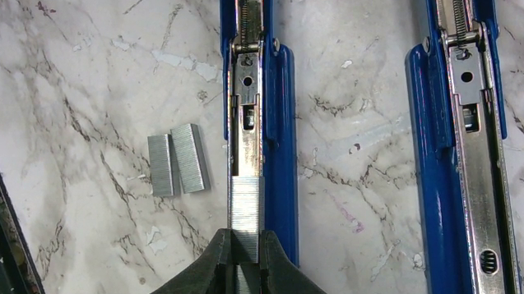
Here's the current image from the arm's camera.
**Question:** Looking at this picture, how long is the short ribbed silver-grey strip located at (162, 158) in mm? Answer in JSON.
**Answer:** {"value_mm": 32}

